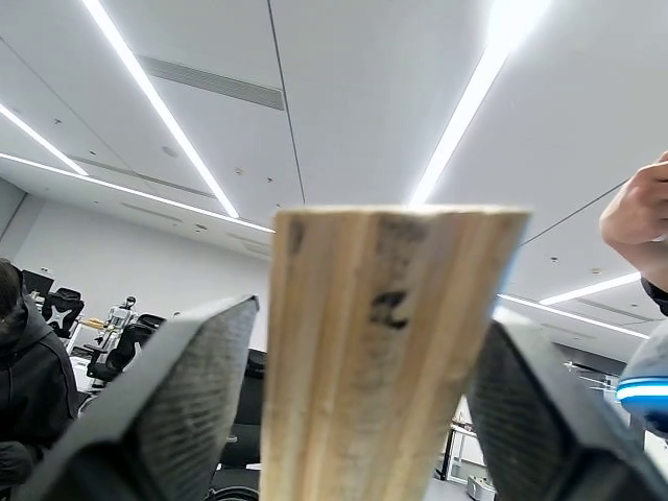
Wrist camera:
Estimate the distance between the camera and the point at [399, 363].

68 millimeters

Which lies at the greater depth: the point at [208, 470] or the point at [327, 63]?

the point at [327, 63]

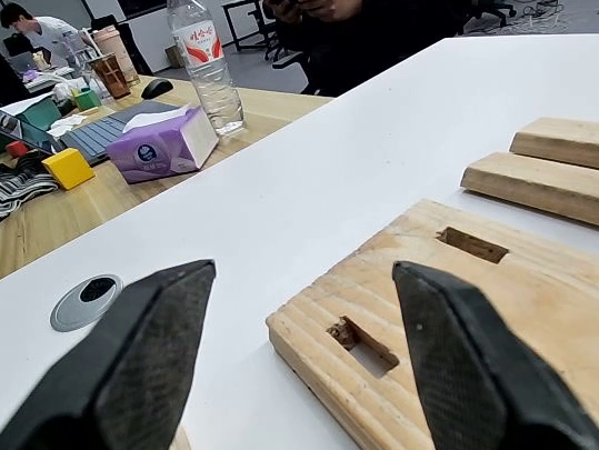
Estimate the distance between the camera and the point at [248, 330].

215 millimeters

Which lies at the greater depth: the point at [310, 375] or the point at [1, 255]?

the point at [1, 255]

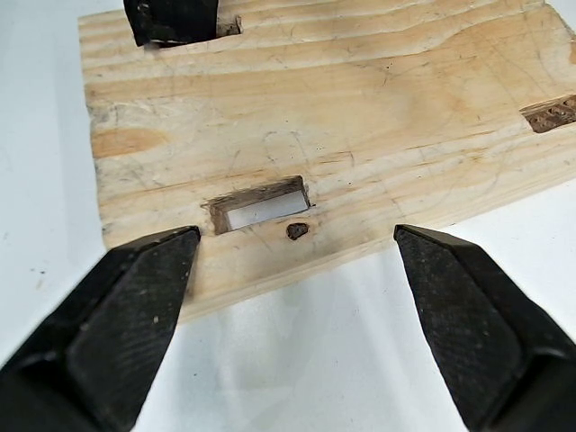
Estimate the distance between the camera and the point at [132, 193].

107 millimeters

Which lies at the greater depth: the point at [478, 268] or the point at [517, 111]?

the point at [517, 111]

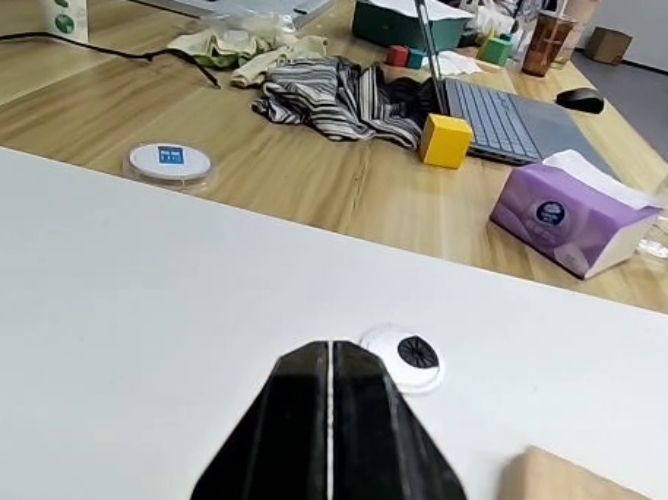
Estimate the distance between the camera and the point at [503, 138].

628 millimeters

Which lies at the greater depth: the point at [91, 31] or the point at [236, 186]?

the point at [91, 31]

